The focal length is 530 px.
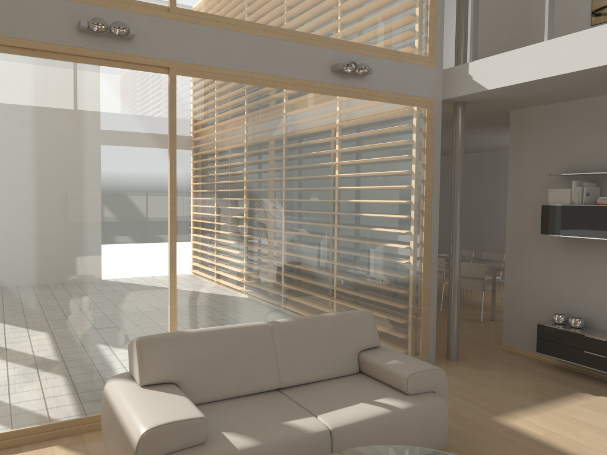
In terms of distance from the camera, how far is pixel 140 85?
3841mm

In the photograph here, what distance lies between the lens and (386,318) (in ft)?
16.7

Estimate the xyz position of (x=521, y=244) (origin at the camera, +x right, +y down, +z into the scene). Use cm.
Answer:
(241, 19, 581)

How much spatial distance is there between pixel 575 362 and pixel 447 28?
6434mm

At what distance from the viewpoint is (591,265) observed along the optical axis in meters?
5.13

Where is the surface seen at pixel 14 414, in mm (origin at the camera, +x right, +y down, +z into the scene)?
(-1944, 1258, 3536)

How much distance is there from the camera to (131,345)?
3.19 metres

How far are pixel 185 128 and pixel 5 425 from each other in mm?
2397

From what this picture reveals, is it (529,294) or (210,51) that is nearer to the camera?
(210,51)

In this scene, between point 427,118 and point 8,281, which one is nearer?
point 8,281

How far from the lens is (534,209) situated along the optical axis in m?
5.66

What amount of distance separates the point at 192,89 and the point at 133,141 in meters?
0.61

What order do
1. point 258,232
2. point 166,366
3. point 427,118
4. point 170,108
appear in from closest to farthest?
point 166,366
point 170,108
point 258,232
point 427,118

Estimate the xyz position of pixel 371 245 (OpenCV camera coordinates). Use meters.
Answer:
(0.65, 0.17, 4.96)

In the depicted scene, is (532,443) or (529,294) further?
(529,294)

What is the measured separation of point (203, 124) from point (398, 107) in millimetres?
1974

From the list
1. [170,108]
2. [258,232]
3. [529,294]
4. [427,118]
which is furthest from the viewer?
[529,294]

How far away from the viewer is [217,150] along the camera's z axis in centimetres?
414

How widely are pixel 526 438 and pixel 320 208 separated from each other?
93.8 inches

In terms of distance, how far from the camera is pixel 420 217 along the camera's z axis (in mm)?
5253

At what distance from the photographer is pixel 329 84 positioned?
4.63 m

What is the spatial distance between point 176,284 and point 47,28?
1982mm

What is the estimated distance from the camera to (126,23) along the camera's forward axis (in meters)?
3.74
